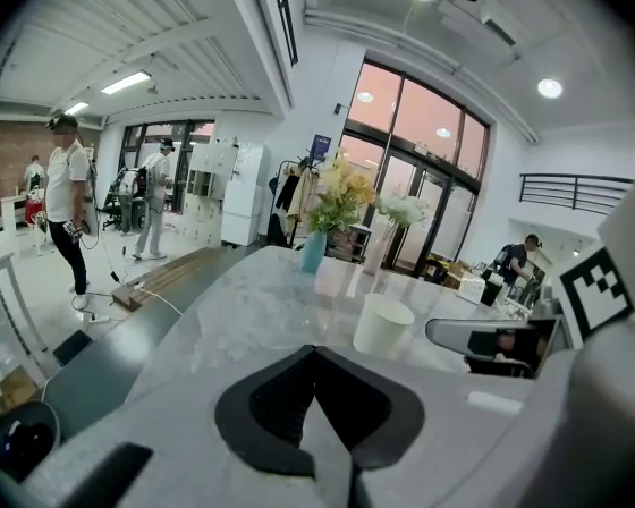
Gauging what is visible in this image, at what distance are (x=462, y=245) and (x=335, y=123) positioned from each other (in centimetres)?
397.3

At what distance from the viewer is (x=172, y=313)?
1060 millimetres

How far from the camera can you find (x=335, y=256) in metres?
3.400

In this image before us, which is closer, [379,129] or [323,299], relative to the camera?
[323,299]

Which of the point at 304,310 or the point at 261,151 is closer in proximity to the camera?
the point at 304,310

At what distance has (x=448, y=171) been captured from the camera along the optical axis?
120.93 inches

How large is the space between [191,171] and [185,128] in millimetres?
1557

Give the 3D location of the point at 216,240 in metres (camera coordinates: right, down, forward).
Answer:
(-1.805, -0.245, 2.790)

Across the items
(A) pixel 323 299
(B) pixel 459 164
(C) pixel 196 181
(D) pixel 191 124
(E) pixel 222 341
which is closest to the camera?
(E) pixel 222 341

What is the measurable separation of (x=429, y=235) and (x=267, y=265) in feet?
13.433

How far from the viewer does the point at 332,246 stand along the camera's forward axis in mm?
3481

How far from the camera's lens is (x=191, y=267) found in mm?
1896

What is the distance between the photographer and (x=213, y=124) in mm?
2764

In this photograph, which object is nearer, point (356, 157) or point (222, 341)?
point (222, 341)

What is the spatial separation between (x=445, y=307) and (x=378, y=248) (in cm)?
29.8

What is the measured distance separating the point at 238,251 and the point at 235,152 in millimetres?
1606

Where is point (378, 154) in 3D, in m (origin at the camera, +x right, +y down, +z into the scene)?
(1.216, -2.002, 3.098)

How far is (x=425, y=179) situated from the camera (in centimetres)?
319.9

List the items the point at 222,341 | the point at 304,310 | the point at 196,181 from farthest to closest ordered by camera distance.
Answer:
the point at 196,181
the point at 304,310
the point at 222,341

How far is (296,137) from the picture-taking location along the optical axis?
2.740m

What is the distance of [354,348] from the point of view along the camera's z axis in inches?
8.95

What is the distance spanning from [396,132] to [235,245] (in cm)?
384.9

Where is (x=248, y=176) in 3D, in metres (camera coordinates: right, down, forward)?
(-1.085, -1.247, 2.506)
